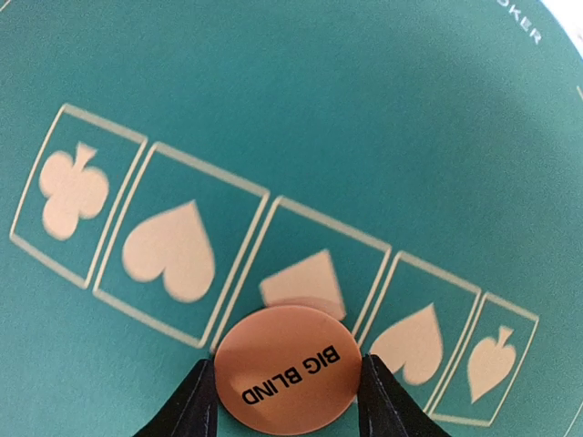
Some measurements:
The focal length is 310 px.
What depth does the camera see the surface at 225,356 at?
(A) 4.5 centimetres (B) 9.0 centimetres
(B)
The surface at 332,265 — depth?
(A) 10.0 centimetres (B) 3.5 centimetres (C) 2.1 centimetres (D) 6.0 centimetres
(A)
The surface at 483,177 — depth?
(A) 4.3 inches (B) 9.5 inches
(A)
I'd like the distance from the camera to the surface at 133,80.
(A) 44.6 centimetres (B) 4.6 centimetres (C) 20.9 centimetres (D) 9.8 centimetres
(D)
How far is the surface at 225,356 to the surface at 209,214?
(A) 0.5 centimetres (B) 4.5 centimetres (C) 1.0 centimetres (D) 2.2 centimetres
(B)
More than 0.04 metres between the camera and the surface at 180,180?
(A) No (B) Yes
(B)
